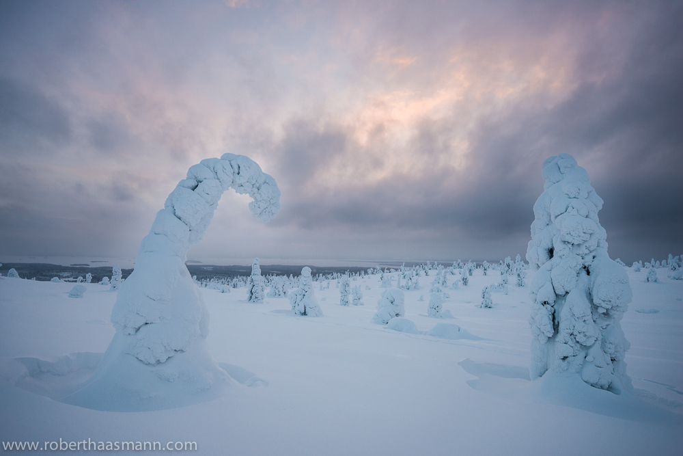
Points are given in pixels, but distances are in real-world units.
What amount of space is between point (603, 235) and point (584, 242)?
54cm

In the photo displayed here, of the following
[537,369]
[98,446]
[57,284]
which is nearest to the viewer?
[98,446]

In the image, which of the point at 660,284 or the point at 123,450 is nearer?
the point at 123,450

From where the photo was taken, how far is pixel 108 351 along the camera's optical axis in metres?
5.18

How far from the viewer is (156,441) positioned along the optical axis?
3.33 metres

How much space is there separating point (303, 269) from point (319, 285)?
164 ft

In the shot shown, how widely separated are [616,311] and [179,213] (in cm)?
1002

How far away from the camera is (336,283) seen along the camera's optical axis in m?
78.6

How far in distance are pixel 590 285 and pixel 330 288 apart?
208 ft

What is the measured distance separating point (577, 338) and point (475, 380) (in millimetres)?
2651

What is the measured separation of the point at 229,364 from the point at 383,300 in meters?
14.7

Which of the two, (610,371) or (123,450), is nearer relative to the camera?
(123,450)

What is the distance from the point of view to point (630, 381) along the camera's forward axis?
5.77 meters

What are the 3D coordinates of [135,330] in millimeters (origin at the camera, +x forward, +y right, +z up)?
(4934, -3985, -1983)

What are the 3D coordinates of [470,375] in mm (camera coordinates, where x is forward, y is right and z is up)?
(7324, 3718, -4238)

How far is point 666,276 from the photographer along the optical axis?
35.6 meters

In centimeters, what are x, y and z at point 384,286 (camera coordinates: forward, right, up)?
(5834, 977, -1344)

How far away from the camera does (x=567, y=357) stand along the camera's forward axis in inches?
238

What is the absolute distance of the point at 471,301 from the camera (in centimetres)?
3541

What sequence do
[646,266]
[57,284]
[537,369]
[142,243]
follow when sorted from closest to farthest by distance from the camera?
[142,243] < [537,369] < [57,284] < [646,266]

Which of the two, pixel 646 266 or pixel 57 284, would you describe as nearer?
pixel 57 284

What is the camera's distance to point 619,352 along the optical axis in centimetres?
577

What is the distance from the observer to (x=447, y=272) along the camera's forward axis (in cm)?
6862
